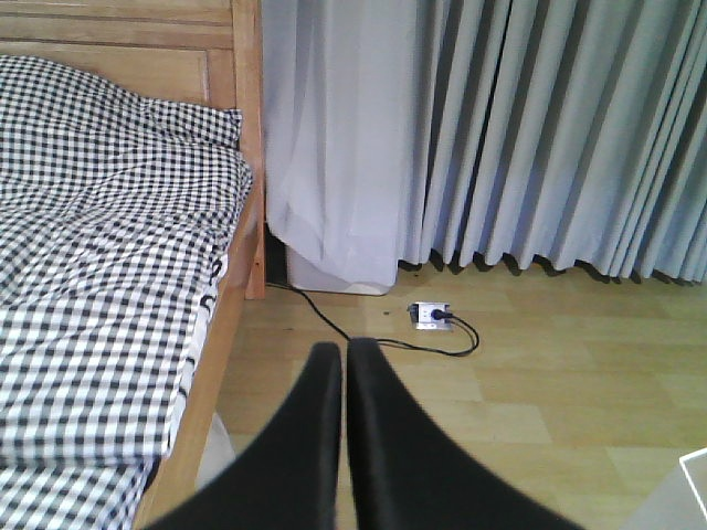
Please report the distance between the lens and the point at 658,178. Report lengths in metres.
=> 1.70 meters
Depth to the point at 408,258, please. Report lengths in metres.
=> 1.85 meters
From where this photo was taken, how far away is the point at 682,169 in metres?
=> 1.69 meters
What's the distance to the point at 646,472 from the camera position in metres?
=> 1.24 meters
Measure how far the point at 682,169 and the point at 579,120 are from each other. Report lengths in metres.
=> 0.36 meters
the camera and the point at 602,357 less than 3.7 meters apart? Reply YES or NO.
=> YES
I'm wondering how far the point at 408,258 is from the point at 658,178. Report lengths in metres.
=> 0.81 meters
